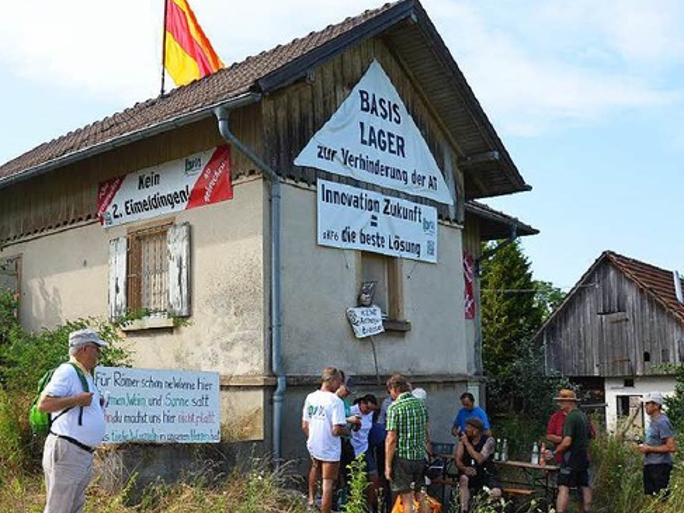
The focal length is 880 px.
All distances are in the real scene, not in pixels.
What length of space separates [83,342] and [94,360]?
200mm

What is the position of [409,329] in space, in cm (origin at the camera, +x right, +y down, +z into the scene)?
(93, 101, 1224)

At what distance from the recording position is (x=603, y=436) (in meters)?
13.8

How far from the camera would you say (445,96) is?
13.1 meters

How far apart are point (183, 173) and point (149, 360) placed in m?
2.45

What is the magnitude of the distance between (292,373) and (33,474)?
10.1 feet

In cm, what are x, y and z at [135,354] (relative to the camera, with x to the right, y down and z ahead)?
(-271, 129, 1147)

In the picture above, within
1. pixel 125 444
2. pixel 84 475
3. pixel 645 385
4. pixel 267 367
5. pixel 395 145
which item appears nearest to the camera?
pixel 84 475

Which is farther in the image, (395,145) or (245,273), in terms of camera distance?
(395,145)

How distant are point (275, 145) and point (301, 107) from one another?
0.75 metres

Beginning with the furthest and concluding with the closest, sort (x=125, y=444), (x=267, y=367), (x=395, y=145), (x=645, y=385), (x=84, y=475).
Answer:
(x=645, y=385) → (x=395, y=145) → (x=267, y=367) → (x=125, y=444) → (x=84, y=475)

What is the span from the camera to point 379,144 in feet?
39.8

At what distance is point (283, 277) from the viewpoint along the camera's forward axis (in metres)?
10.4

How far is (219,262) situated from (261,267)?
72cm

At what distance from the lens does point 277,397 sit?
32.6 feet

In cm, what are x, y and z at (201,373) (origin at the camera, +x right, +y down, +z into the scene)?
(-143, 119, 893)

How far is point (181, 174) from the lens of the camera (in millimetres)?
11248

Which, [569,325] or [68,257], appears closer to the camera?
[68,257]

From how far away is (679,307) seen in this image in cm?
2672

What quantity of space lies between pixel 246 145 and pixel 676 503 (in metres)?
6.19

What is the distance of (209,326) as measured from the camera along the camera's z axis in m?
10.7

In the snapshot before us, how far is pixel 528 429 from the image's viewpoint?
53.2 feet

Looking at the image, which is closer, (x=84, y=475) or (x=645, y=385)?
(x=84, y=475)
